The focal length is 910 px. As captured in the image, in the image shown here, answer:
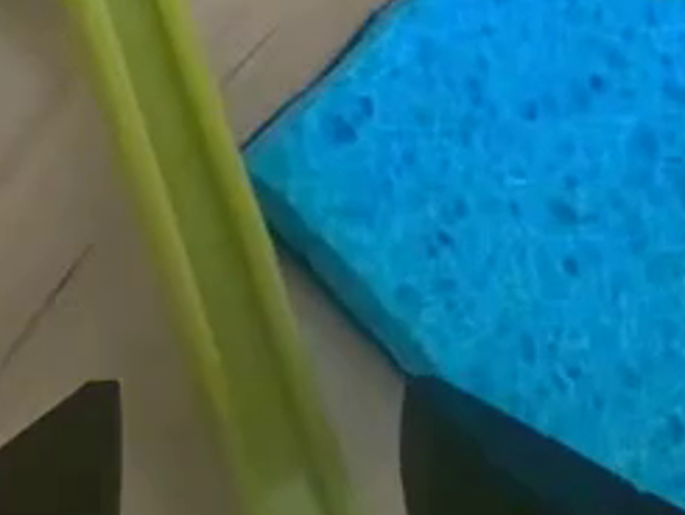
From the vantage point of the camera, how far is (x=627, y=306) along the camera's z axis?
5.06 inches

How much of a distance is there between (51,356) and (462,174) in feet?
0.187

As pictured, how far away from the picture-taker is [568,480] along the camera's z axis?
0.082m

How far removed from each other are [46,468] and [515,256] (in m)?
0.069

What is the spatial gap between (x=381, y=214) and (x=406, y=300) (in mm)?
11

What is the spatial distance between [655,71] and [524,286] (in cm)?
3.5

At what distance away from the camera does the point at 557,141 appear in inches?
4.89

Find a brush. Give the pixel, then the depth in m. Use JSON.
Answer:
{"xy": [219, 284], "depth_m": 0.104}

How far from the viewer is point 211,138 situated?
98 mm

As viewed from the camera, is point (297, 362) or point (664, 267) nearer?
point (297, 362)

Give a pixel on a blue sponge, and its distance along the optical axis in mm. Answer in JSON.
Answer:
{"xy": [638, 284], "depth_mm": 129}

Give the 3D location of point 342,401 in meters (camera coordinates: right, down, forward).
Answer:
(0.000, 0.020, 0.127)

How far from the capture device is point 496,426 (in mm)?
94

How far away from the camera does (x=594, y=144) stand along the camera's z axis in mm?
126

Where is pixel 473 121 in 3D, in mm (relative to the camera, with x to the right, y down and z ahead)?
(16, -17, 119)

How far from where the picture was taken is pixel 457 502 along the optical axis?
0.302 feet

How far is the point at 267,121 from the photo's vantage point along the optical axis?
4.85 inches

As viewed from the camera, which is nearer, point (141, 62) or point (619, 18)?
point (141, 62)
